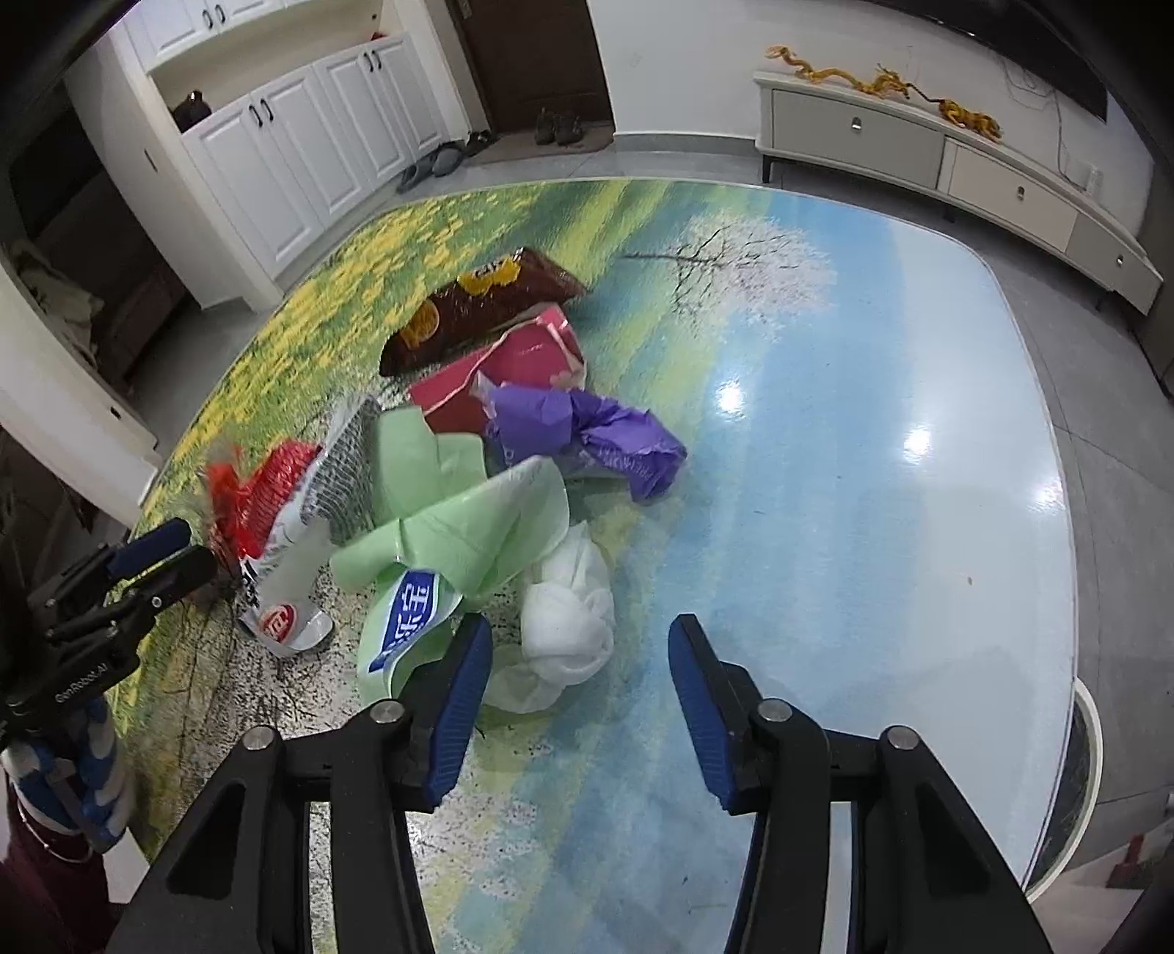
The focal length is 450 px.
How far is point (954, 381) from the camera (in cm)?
15.4
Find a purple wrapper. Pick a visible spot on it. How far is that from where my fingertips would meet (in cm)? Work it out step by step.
Where the fingertips would meet: at (583, 635), depth: about 12.9 cm
Purple wrapper: at (564, 425), depth: about 14.5 cm
Ahead = object depth - fingertip depth = 14.5 - 12.9 = 1.6 cm
Right of the fingertips: about -0.6 cm
Down from the fingertips: about -6.4 cm
Straight-line distance = sqrt(ahead^2 + right^2 + down^2) = sqrt(1.6^2 + (-0.6)^2 + (-6.4)^2) = 6.6 cm
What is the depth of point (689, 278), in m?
0.215
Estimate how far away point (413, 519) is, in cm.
11.8
